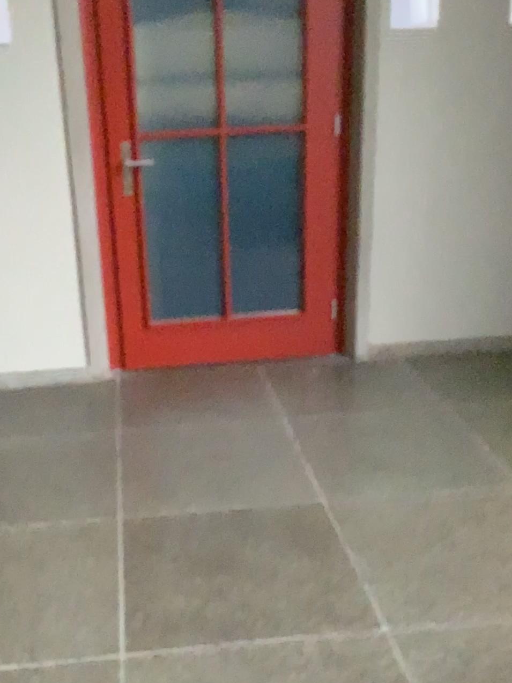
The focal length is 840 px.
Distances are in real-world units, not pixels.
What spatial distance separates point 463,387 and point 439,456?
0.74 meters

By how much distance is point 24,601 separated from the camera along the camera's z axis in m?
2.34

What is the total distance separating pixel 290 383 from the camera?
12.8 ft

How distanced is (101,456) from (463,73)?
2321 millimetres

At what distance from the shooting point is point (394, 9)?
3.69 meters

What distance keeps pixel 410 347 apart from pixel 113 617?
2.36 metres

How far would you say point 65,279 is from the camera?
3799 mm

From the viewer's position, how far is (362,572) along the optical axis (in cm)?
246

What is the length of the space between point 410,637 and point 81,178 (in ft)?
7.88

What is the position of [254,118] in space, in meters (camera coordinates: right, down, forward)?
(-0.01, -1.01, 3.80)

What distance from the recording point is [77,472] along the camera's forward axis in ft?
10.1

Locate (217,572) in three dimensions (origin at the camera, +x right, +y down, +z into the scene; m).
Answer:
(-0.11, 0.68, 2.47)

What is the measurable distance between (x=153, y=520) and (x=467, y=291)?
2.13 metres

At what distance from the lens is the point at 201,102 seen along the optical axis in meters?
3.74

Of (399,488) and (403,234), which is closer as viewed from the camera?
(399,488)

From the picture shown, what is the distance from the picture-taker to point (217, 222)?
3.91 meters

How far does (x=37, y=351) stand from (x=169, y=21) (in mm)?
1597

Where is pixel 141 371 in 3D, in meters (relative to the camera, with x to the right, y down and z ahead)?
(-0.55, 0.15, 4.05)

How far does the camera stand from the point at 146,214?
12.7ft
